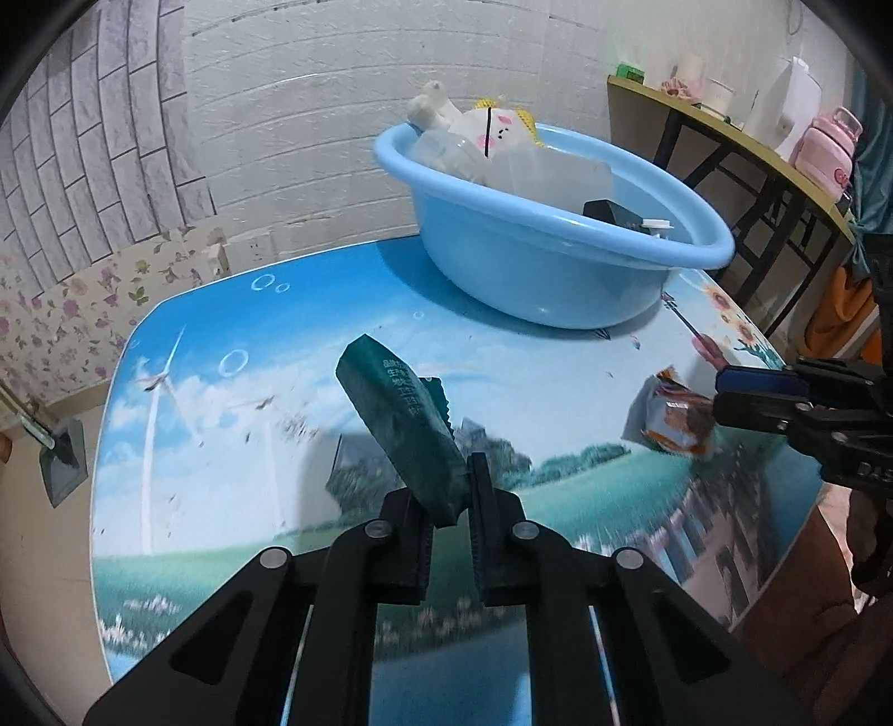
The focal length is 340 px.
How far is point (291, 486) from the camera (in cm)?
14.2
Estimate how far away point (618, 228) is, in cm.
11.7
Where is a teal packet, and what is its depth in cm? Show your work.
Location: (404, 409)
Edge pixels: (359, 338), (468, 501)
Size in pixels = √((468 − 359)² + (501 − 338)²) = 196 px
Physical size ≈ 5.5 cm
Depth = focal length × physical size ÷ size in pixels = 340 × 5.5 ÷ 196 = 9.5 cm
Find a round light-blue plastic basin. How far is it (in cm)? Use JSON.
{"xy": [537, 263], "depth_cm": 15.8}
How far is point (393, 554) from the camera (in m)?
0.074
